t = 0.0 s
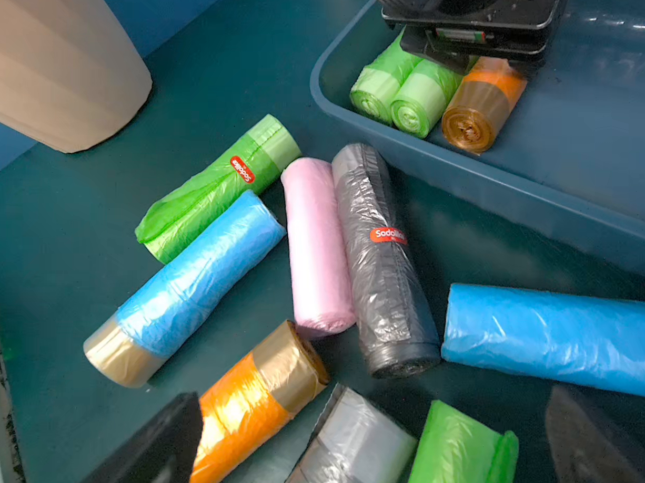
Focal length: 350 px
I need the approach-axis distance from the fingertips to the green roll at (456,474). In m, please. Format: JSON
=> {"answer_m": 0.036}
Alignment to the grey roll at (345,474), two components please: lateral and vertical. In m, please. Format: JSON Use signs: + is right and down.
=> {"right_m": -0.011, "down_m": 0.093}
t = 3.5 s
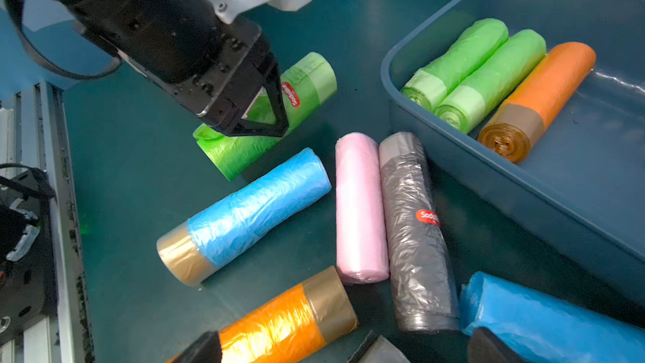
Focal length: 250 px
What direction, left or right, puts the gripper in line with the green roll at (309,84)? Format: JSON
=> {"answer": "left"}
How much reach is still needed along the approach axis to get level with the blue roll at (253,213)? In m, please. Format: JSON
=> {"answer_m": 0.136}
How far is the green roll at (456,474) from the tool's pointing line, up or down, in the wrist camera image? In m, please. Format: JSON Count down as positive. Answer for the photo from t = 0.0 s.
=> {"down_m": 0.084}
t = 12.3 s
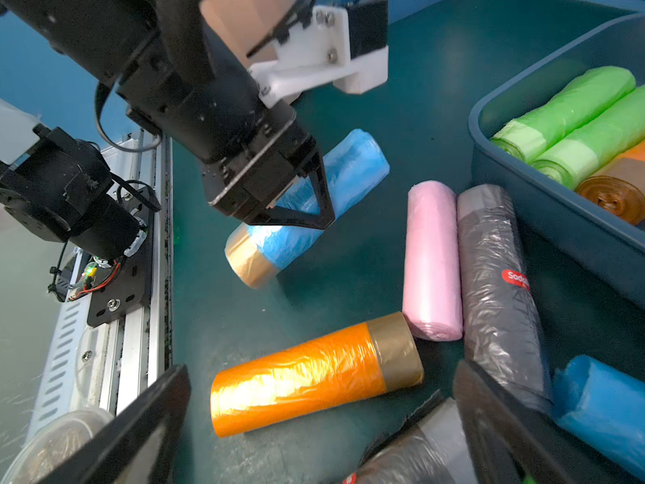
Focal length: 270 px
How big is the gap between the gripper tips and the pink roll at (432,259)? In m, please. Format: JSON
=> {"answer_m": 0.160}
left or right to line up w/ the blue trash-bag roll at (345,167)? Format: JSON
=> {"answer": "right"}
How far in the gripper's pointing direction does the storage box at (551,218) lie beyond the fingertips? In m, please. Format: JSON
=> {"answer_m": 0.129}
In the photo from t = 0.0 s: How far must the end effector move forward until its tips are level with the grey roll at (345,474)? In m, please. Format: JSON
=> {"answer_m": 0.041}
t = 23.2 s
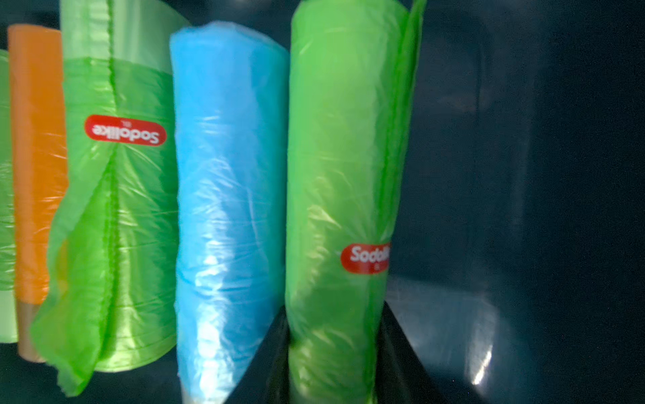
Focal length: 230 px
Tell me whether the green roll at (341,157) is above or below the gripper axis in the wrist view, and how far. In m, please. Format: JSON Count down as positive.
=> {"down_m": -0.068}
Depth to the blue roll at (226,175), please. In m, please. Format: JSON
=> {"answer_m": 0.074}
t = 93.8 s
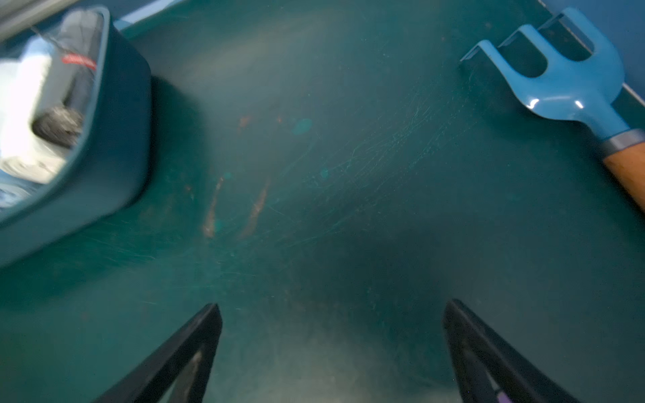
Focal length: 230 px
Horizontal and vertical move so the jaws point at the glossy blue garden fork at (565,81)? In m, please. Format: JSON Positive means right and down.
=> {"right_m": 0.157, "down_m": -0.083}
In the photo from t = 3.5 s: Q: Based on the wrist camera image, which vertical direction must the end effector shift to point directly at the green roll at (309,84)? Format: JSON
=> {"answer": "up"}
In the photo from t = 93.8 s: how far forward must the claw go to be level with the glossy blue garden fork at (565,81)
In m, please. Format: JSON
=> {"answer_m": 0.104}
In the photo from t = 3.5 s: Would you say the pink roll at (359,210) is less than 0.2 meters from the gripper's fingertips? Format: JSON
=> {"answer": true}
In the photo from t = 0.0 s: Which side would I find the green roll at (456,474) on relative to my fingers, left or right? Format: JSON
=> {"answer": "right"}
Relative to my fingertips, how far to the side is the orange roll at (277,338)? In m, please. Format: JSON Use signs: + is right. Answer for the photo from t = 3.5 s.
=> {"right_m": -0.043}
